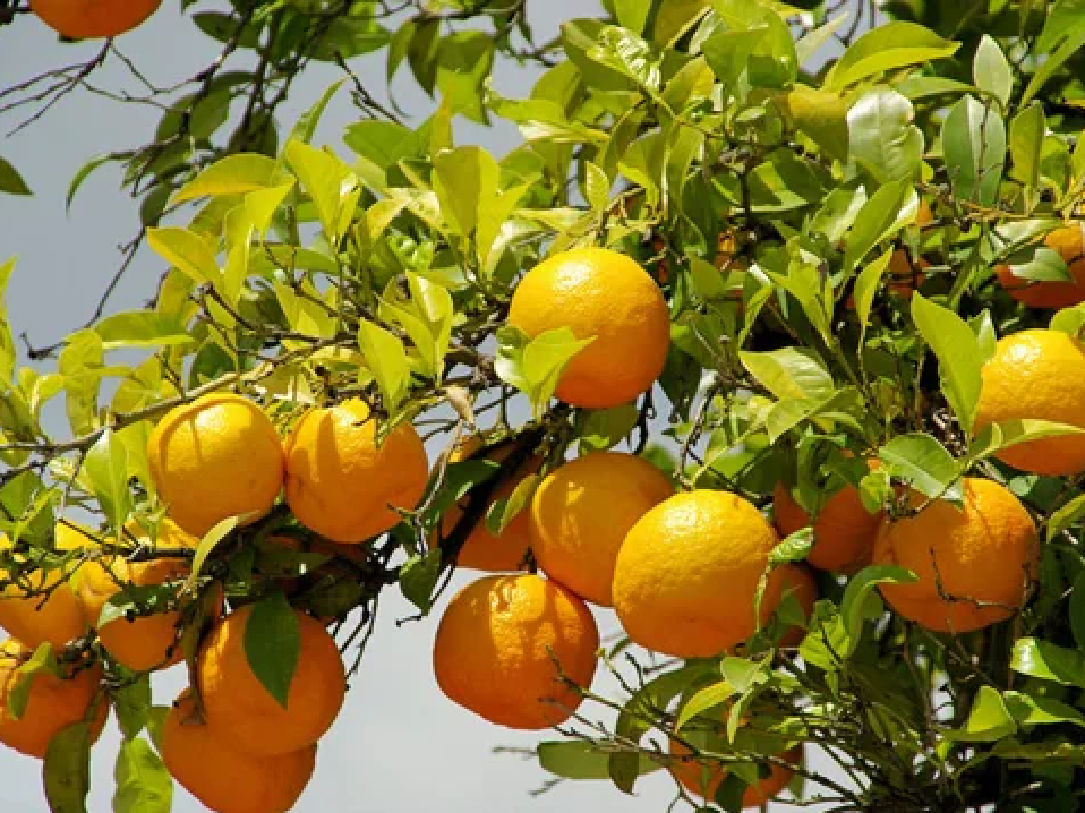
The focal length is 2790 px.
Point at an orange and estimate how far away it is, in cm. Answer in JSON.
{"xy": [696, 574], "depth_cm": 114.5}
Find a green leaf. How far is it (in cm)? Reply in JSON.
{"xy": [141, 800], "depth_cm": 134.0}
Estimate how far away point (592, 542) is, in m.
1.19
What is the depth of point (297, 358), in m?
1.22
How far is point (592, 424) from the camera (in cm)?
126.2
